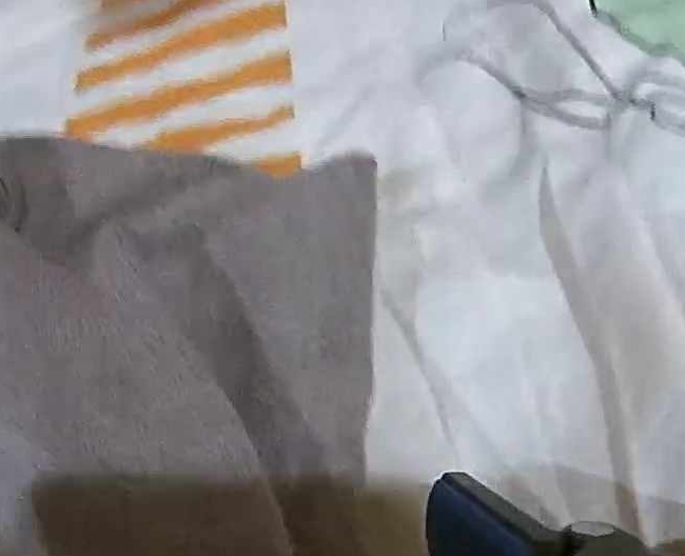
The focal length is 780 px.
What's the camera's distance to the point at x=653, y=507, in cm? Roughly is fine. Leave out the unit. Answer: 15
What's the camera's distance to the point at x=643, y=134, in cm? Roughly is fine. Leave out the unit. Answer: 20
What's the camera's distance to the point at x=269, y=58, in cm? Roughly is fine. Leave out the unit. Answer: 28
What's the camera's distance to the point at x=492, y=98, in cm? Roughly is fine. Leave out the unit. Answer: 23
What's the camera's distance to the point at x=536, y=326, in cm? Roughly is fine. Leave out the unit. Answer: 18
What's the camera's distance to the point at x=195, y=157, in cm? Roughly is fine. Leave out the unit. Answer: 25
